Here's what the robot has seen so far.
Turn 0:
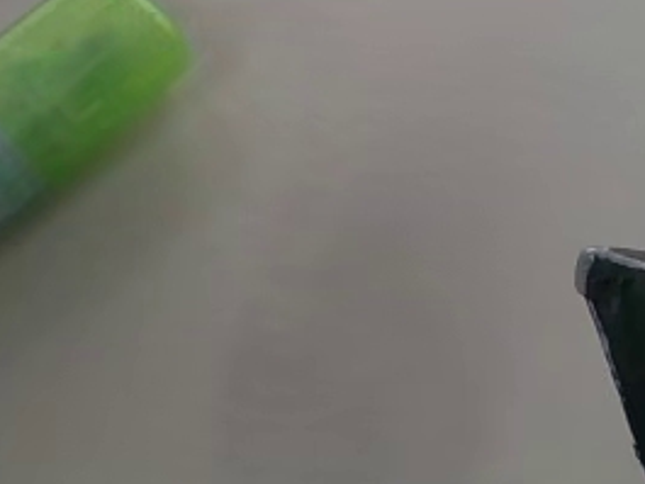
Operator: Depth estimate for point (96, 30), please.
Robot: 15.7 centimeters.
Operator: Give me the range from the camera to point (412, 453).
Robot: 13.4 centimeters.
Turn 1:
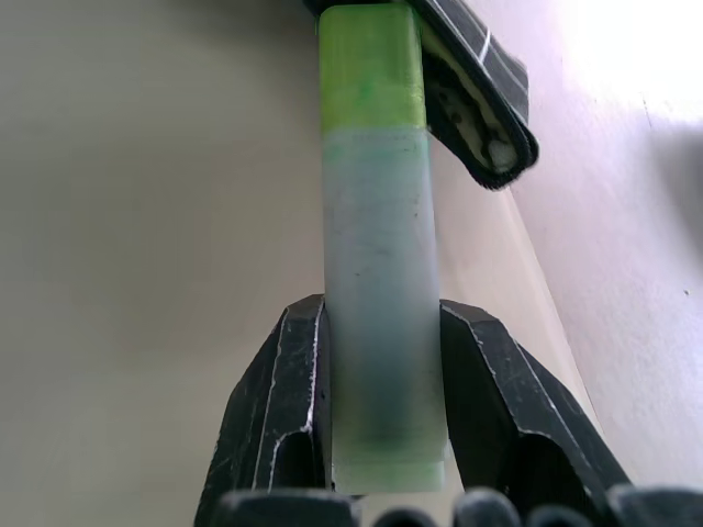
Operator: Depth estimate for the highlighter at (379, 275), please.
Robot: 8.5 centimeters.
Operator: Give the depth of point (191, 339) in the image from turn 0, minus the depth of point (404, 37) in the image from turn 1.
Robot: 5.0 centimeters.
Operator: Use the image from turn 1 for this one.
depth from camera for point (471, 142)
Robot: 14.1 centimeters.
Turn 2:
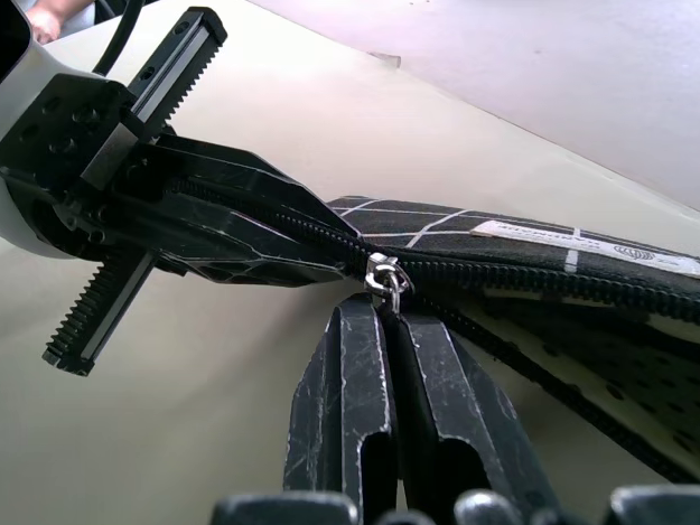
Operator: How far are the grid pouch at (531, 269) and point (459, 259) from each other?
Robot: 1.5 centimeters.
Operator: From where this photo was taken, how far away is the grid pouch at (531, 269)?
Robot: 9.1 centimeters.
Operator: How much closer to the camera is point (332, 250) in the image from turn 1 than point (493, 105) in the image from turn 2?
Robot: 18.5 centimeters.
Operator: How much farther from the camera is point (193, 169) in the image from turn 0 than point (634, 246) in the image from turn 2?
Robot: 4.4 centimeters.
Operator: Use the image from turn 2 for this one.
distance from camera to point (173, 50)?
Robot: 12.9 centimeters.
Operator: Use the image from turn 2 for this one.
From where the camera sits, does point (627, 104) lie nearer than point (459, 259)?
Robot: No.
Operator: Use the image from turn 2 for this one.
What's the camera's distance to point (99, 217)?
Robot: 12.0 centimeters.
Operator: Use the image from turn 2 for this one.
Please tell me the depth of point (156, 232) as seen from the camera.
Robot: 11.9 centimeters.
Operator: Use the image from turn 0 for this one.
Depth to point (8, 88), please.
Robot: 15.6 centimeters.
